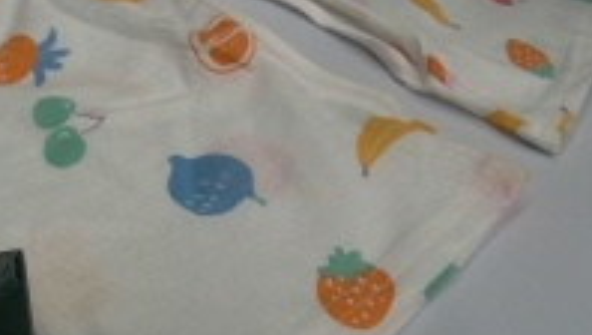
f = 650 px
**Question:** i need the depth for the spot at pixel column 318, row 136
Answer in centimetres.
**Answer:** 23.7 cm

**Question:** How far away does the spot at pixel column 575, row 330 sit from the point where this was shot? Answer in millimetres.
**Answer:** 196 mm

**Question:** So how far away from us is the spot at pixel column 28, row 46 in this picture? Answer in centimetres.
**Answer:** 24.8 cm

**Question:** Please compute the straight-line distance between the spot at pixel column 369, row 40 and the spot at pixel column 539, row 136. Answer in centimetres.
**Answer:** 8.3 cm

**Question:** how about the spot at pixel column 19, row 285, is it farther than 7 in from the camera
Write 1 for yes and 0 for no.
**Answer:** 0

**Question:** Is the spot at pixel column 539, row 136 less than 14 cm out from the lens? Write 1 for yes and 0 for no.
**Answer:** 0

